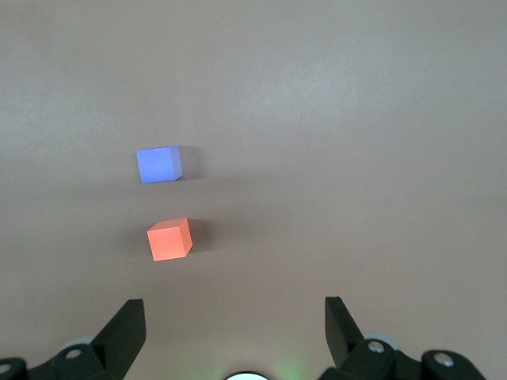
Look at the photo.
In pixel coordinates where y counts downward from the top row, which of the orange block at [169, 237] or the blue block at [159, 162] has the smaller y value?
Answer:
the blue block
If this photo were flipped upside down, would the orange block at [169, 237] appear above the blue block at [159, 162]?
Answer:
yes
